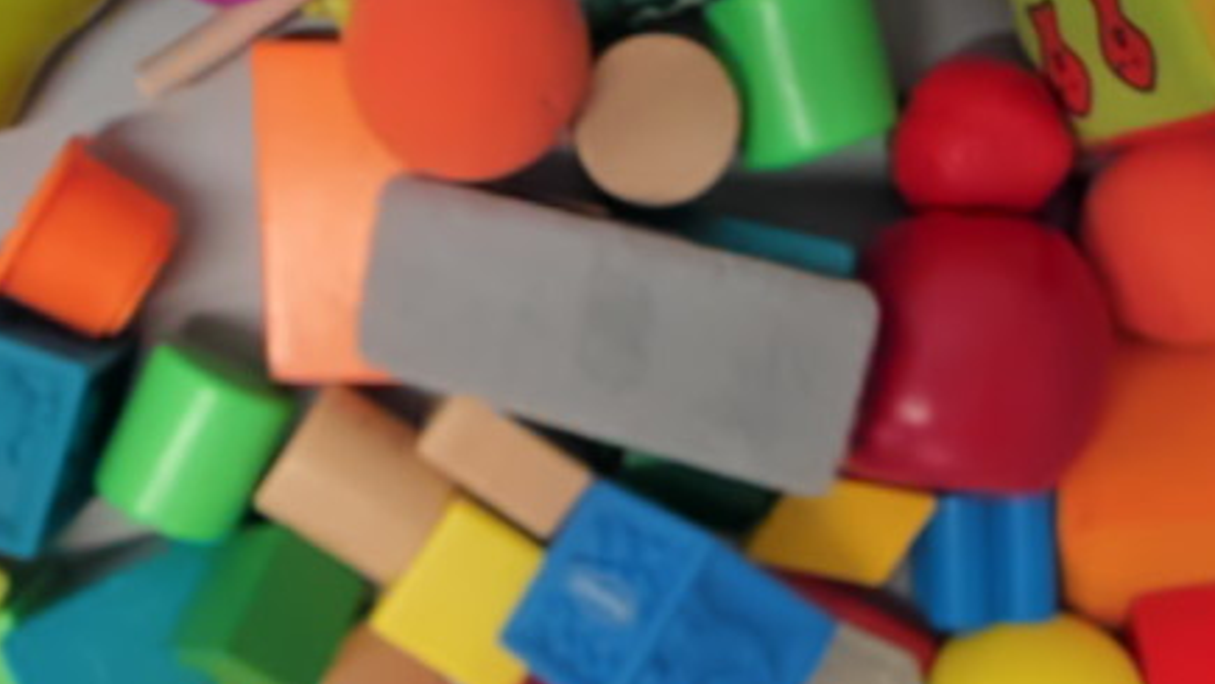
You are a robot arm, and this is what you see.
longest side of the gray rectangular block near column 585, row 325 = 12.6cm.
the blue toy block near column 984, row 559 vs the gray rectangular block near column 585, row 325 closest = The gray rectangular block.
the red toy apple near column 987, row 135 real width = 4.4cm.
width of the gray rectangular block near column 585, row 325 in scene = 5.2cm.
